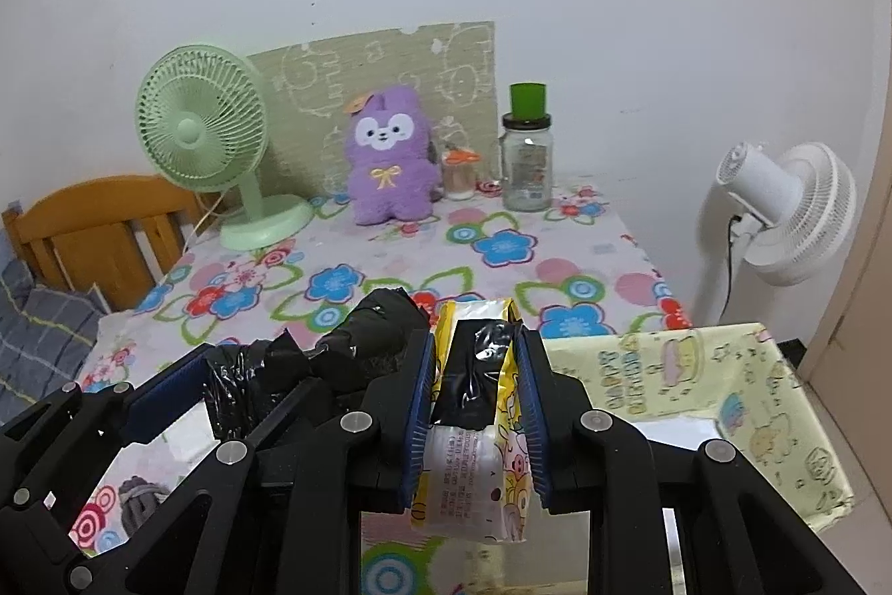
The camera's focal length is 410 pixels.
Give the 3D distance separating the purple plush toy @ <393, 178> and the white fan @ <800, 199>. (Unit: m) A rough figure will do. -> 0.69 m
Quick one: depth of the purple plush toy? (Unit: m) A rough figure will do. -> 0.58 m
Could you tell me the width of the purple plush toy? (Unit: m) A rough figure will do. -> 0.12 m
